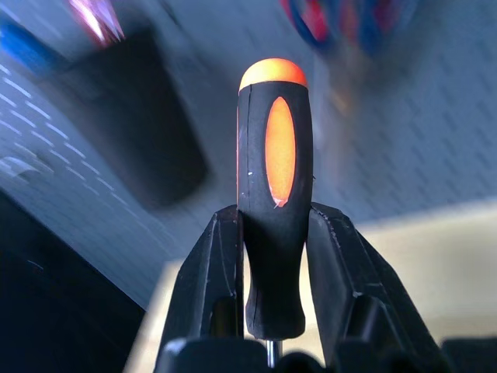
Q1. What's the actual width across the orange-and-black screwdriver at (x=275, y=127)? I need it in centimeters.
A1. Roughly 2.3 centimeters

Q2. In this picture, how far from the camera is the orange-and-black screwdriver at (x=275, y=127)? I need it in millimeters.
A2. Roughly 92 millimeters

